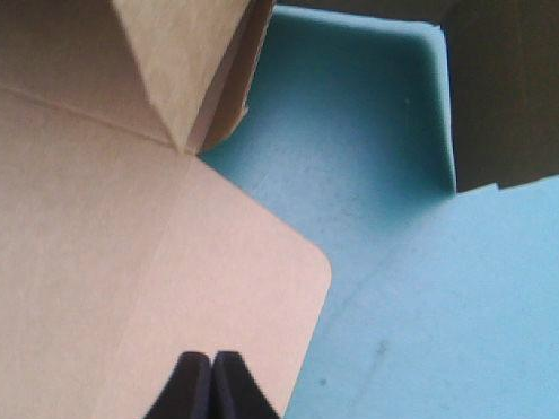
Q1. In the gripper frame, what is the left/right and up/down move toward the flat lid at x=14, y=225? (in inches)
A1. 4.4 left, 1.2 down

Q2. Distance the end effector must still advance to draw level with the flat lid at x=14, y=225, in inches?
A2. 8.0

